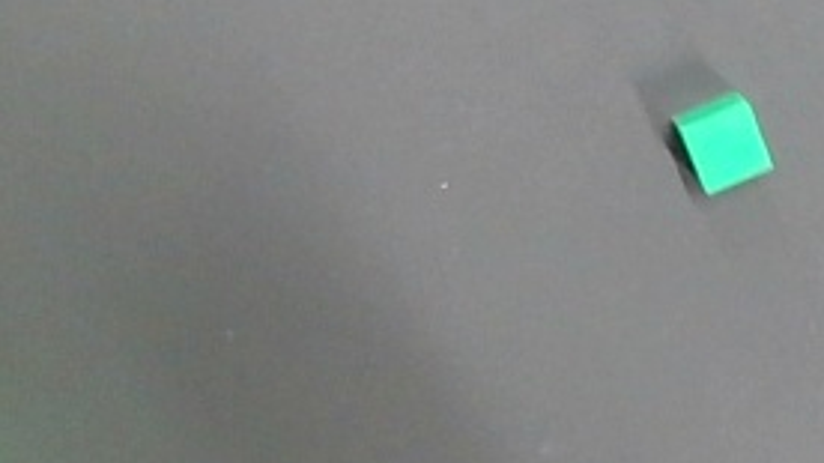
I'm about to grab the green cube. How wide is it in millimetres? about 37 millimeters
